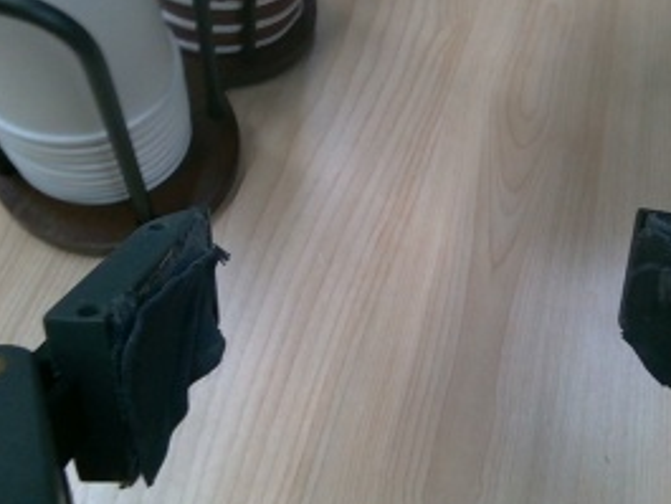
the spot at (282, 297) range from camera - 24.1 centimetres
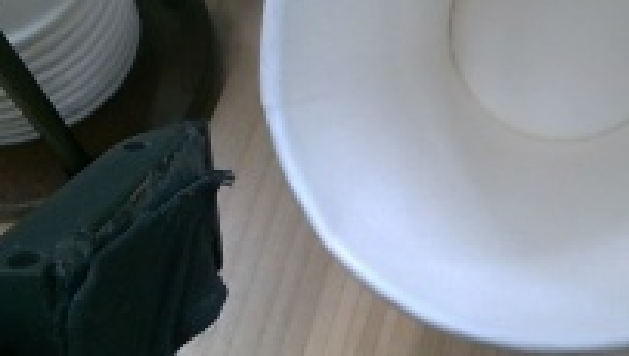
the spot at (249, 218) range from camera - 21.8 centimetres
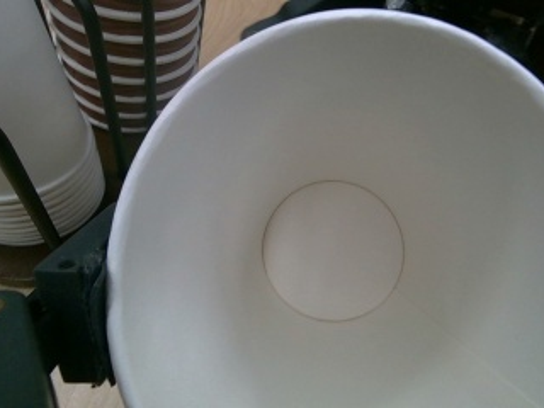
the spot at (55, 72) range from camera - 16.0 centimetres
